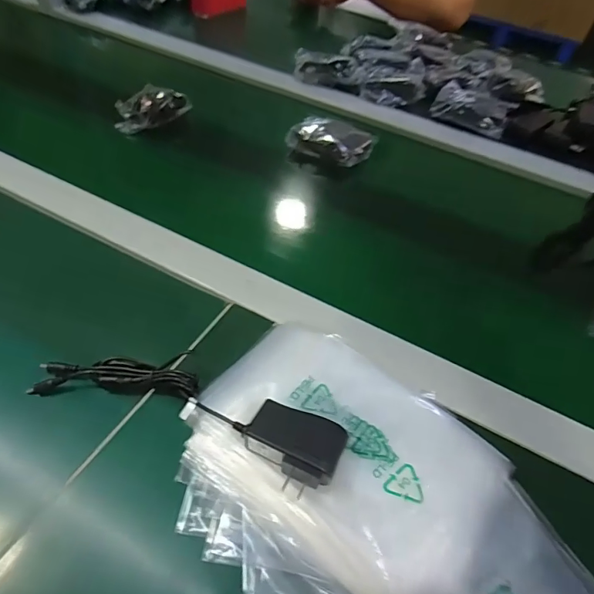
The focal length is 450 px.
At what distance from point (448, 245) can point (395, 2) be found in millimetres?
777

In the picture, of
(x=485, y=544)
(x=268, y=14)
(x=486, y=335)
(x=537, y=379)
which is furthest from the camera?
(x=268, y=14)

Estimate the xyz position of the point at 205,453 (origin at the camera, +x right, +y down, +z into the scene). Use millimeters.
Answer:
(-74, 129, 367)

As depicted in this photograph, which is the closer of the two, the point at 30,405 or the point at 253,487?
the point at 253,487

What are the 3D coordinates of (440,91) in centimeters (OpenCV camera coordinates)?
(24.2, -34.4, 76.7)

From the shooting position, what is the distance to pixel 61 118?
1.03 metres

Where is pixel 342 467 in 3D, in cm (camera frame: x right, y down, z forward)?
(3.6, 13.5, 35.2)

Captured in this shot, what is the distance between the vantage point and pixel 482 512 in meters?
0.34

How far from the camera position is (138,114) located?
2.229ft

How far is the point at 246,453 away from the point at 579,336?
0.38m

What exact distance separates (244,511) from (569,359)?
1.241ft

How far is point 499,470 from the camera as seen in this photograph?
35.8 cm

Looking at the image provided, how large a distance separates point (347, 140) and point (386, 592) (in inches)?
22.42

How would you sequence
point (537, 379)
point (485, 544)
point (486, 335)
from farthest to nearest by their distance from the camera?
point (486, 335), point (537, 379), point (485, 544)

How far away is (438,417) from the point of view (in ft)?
1.24

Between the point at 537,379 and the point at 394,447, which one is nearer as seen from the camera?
the point at 394,447

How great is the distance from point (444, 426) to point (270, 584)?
0.18 meters

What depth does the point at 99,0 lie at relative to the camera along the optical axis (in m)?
0.98

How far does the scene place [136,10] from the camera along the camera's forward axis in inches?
39.44

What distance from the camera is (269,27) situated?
1.12 metres

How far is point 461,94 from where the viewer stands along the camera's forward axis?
0.75m

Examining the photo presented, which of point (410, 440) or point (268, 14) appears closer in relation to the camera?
point (410, 440)

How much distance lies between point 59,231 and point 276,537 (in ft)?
1.55
